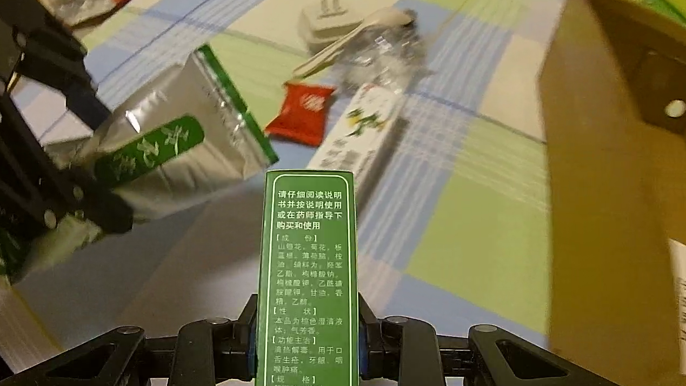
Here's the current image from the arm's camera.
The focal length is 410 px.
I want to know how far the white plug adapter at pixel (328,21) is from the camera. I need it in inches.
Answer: 15.0 in
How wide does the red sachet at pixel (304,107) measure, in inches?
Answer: 1.5 in
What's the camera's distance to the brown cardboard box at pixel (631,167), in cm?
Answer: 15.4 cm
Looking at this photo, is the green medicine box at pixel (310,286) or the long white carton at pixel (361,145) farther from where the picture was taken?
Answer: The long white carton
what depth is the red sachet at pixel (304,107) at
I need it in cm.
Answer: 32.6 cm
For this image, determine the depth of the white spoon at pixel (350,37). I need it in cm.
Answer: 37.8 cm
